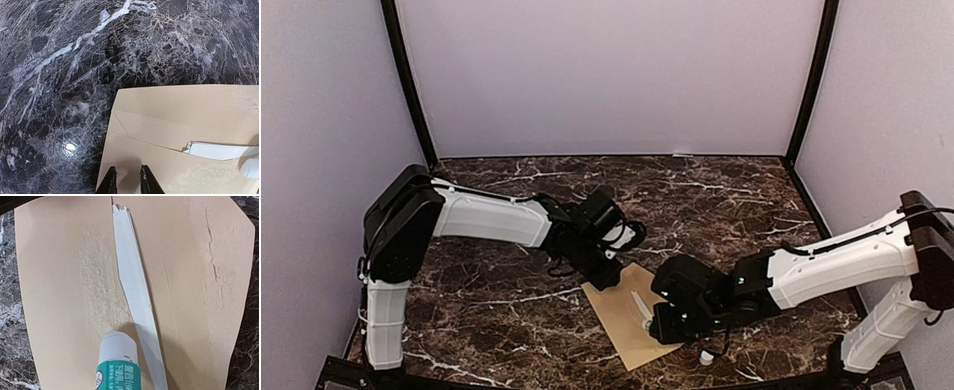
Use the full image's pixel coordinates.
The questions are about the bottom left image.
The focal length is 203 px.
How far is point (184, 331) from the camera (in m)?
0.111
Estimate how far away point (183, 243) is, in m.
0.108
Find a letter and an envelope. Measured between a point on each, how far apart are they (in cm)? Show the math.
Letter: at (137, 306), depth ≈ 11.8 cm
Envelope: at (57, 300), depth ≈ 13.8 cm
Gap across the image ≈ 5.4 cm
Depth gap = 13.8 − 11.8 = 2.0 cm
Total distance = √(gap across the image² + depth gap²) = √(5.4² + 2.0²) = 5.8 cm
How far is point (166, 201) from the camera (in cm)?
10.9
